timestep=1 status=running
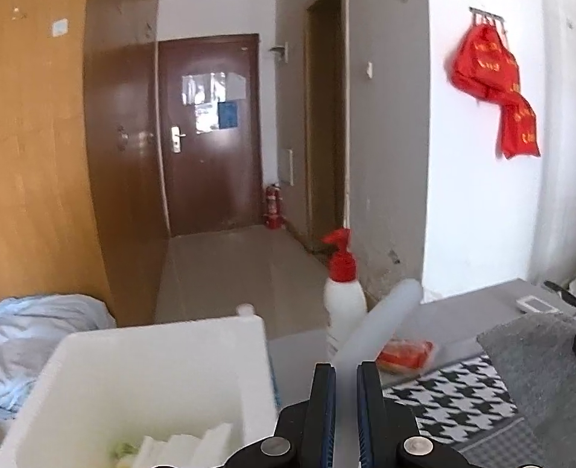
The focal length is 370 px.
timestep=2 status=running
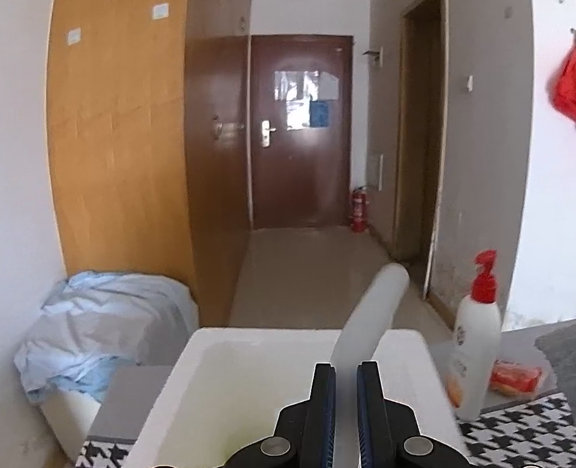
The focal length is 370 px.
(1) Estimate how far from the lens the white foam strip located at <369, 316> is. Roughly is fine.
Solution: 14 cm
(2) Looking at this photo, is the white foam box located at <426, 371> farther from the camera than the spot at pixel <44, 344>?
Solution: no
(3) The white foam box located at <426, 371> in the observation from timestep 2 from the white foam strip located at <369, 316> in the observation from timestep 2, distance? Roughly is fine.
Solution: 12 cm
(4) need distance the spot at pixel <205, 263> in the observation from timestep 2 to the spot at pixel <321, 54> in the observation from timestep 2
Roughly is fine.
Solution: 281 cm
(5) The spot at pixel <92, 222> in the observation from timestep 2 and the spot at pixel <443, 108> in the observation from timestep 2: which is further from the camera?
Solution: the spot at pixel <443, 108> in the observation from timestep 2
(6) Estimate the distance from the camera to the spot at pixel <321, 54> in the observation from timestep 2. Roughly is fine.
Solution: 348 cm
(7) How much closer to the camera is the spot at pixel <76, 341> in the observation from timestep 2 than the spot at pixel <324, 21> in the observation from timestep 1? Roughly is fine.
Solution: 150 cm
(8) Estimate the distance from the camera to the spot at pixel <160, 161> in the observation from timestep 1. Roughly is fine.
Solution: 357 cm
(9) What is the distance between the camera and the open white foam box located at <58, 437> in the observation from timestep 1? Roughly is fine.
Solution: 19 cm
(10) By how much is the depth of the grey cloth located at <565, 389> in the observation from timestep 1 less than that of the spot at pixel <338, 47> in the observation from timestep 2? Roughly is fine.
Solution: 333 cm
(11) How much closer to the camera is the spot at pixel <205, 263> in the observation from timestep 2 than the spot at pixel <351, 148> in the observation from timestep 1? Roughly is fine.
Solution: 50 cm
